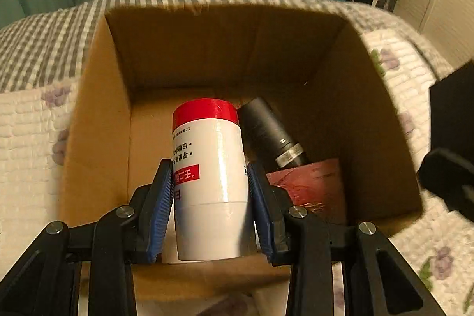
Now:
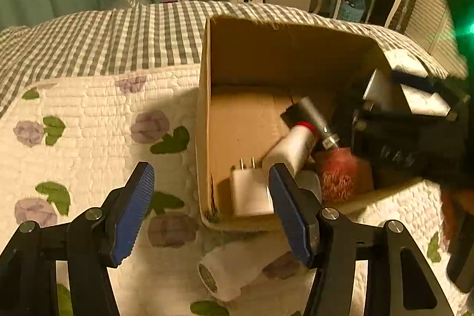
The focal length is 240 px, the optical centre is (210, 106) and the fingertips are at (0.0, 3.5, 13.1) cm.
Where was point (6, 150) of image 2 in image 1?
out of view
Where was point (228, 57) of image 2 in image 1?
[143, 55]
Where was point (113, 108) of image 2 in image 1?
[38, 125]
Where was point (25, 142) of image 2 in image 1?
out of view
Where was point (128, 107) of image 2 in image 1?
[52, 123]
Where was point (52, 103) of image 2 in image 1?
out of view
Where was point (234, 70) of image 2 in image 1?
[156, 69]
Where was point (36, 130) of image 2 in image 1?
out of view
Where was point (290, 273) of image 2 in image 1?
out of view
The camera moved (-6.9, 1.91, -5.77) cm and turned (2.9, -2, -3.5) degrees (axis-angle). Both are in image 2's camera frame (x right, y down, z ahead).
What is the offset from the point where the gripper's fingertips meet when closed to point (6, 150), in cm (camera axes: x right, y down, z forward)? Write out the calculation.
Match in image 1: out of view, so can't triangulate
Depth ≈ 19.6 cm
Right of the camera ≈ -23.3 cm
Down from the camera ≈ 5.1 cm
From the fingertips = (right, down, depth) - fingertips = (-23.3, 5.1, 19.6) - (0.0, 3.5, 13.1) = (-23.3, 1.6, 6.5) cm
Is that point where the fingertips would close? no
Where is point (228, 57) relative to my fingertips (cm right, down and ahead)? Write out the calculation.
Match in image 1: (143, 55)
Lens distortion: small
Corrected for the turn = (143, 55) rotated by (-2.9, 2, 3.5) degrees = (155, 64)
Parallax in x = 155 - 228 = -73 px
Pixels from centre = 155 - 210 = -55 px
Depth = (focal length × move right - pixels from centre × move ahead) / parallax = (240 × (-6.9) - (-55) × (-5.77)) / (-73) = (-1656 - 317.35) / (-73) = -1973.35 / (-73) = 27.0 cm
Right of the camera = (x - centre x) × depth / focal length = (228 - 210) × 27.0 / 240 = 2.0 cm
Down from the camera = (y - centre y) × depth / focal length = (57 - 106) × 27.0 / 240 = -5.5 cm
From the fingertips = (right, down, depth) - fingertips = (2.0, -5.5, 27.0) - (0.0, 3.5, 13.1) = (2.0, -9.0, 13.9) cm
Is that point where the fingertips would close? no
